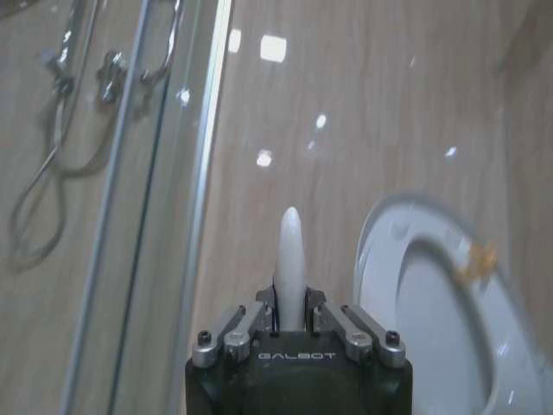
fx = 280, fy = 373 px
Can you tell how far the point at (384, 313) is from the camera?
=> Roughly 21.3 inches from the viewpoint.
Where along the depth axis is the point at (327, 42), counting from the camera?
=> Roughly 37.6 inches from the viewpoint.
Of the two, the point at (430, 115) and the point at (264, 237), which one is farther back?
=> I think the point at (430, 115).
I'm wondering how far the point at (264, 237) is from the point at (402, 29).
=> Roughly 29.7 inches in a straight line.
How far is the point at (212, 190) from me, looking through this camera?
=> I'd say 32.0 inches.
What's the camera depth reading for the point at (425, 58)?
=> 39.0 inches.
